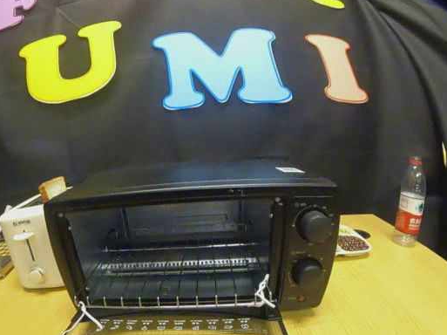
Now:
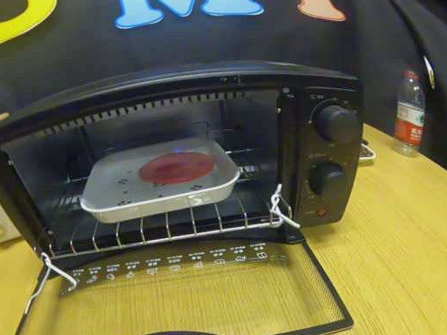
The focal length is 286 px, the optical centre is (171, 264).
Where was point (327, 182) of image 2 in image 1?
[304, 274]
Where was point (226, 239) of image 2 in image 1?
[220, 312]
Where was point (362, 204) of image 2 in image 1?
[344, 292]
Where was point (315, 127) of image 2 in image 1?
[297, 229]
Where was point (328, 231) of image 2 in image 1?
[308, 314]
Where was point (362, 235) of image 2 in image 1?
[338, 318]
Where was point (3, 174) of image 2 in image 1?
[62, 236]
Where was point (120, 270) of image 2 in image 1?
[137, 324]
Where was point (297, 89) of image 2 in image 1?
[286, 198]
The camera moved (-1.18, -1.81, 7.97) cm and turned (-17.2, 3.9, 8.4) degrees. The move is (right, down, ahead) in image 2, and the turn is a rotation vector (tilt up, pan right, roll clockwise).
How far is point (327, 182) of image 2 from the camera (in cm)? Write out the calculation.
In image 1: (304, 274)
Lens distortion: too large to triangulate
Depth by eye: about 21.3 cm
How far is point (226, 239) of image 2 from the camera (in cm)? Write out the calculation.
In image 1: (220, 312)
Lens distortion: too large to triangulate
Depth by eye: about 28.1 cm
